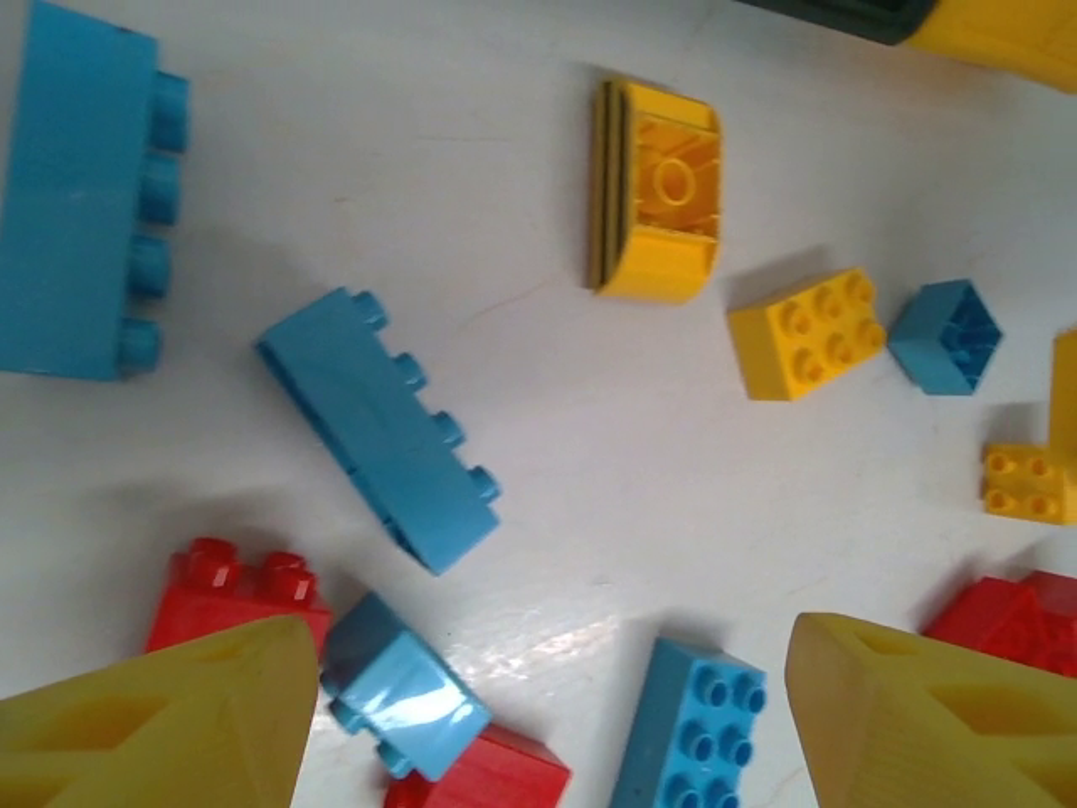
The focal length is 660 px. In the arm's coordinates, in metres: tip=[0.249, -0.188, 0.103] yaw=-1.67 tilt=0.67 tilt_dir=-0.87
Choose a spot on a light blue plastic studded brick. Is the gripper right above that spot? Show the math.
Light blue plastic studded brick: pixel (700, 702)
Where the gripper would land: (423, 568)
Error right in the image ≈ 0.088 m
Error up in the image ≈ -0.053 m
Image right, in the arm's axes = (cos(yaw), sin(yaw)) = (cos(-1.67), sin(-1.67)) = (-0.099, -0.995)
Image up, in the arm's axes = (-sin(yaw), cos(yaw)) = (0.995, -0.099)
Move = error right × image right + error up × image up = 0.088 × (-0.099, -0.995) + (-0.053) × (0.995, -0.099) = (-0.061, -0.082) m
Goal = tip + move = (0.249, -0.188) + (-0.061, -0.082) = (0.188, -0.270) m
Distance to move = √((-0.061)² + (-0.082)²) = 0.102 m
Lined up (within 0.02 m)? 0.102 ≥ 0.02, so no
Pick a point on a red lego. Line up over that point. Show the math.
Red lego: pixel (214, 593)
Where the gripper would land: (423, 568)
Error right in the image ≈ -0.041 m
Error up in the image ≈ 0.000 m
Image right, in the arm's axes = (cos(yaw), sin(yaw)) = (cos(-1.67), sin(-1.67)) = (-0.099, -0.995)
Image up, in the arm's axes = (-sin(yaw), cos(yaw)) = (0.995, -0.099)
Move = error right × image right + error up × image up = -0.041 × (-0.099, -0.995) + 0.000 × (0.995, -0.099) = (0.004, 0.041) m
Goal = tip + move = (0.249, -0.188) + (0.004, 0.041) = (0.253, -0.147) m
Distance to move = √(0.004² + 0.041²) = 0.041 m
Lined up already (within 0.02 m)? 0.041 ≥ 0.02, so no
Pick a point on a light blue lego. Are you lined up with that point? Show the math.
Light blue lego: pixel (354, 391)
Where the gripper would land: (423, 568)
Error right in the image ≈ -0.015 m
Error up in the image ≈ 0.039 m
Image right, in the arm's axes = (cos(yaw), sin(yaw)) = (cos(-1.67), sin(-1.67)) = (-0.099, -0.995)
Image up, in the arm's axes = (-sin(yaw), cos(yaw)) = (0.995, -0.099)
Move = error right × image right + error up × image up = -0.015 × (-0.099, -0.995) + 0.039 × (0.995, -0.099) = (0.040, 0.011) m
Goal = tip + move = (0.249, -0.188) + (0.040, 0.011) = (0.289, -0.177) m
Distance to move = √(0.040² + 0.011²) = 0.041 m
Lined up (within 0.02 m)? 0.041 ≥ 0.02, so no
